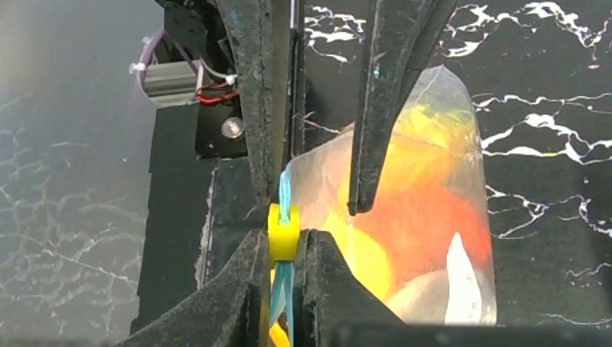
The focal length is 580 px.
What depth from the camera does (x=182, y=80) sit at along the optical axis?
0.520m

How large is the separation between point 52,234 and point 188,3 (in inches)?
9.32

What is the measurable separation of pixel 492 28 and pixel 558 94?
3.18 inches

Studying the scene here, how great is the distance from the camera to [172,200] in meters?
0.480

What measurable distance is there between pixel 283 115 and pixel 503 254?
29.4 cm

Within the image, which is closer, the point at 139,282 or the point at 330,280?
the point at 330,280

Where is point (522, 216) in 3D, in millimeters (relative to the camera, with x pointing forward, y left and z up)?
(407, -154, -31)

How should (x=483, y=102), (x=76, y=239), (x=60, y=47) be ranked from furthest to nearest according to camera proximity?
(x=60, y=47), (x=76, y=239), (x=483, y=102)

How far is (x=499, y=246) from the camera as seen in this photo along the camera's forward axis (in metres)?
0.401

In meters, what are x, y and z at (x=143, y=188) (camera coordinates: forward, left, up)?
(0.493, 0.138, -0.013)

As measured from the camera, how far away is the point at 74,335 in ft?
1.481

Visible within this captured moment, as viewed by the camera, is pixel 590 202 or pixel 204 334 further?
pixel 590 202

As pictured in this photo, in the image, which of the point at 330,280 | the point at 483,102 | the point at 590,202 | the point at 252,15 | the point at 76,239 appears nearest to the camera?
the point at 330,280

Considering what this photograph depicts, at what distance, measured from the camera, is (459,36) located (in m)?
0.483

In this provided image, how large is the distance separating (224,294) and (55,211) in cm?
45.8

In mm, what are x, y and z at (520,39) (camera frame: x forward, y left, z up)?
(468, -176, 110)

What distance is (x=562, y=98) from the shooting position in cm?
43.7

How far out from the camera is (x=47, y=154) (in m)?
0.537

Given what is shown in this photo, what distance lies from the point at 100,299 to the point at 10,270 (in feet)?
0.318

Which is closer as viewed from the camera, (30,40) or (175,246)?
(175,246)

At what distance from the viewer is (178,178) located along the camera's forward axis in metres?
0.490

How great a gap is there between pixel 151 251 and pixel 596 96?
0.366 meters

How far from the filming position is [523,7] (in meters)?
0.480
